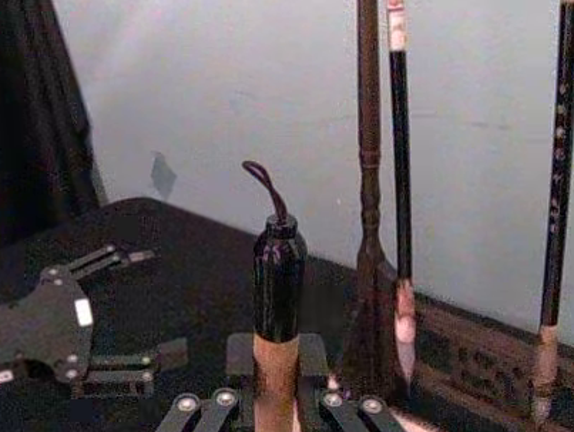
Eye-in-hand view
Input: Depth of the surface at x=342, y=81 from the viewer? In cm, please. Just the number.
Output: 52.7
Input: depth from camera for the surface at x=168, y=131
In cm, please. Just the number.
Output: 76.0
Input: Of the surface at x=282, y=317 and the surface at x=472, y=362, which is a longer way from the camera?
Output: surface at x=472, y=362
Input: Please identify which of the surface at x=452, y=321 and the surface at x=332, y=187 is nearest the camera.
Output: surface at x=452, y=321
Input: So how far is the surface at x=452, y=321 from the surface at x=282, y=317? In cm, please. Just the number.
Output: 20.7
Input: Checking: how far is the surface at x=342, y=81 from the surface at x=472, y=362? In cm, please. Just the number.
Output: 28.6
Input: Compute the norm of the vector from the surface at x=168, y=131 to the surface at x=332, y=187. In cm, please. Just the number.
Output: 28.3
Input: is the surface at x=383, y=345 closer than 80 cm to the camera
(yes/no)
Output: yes
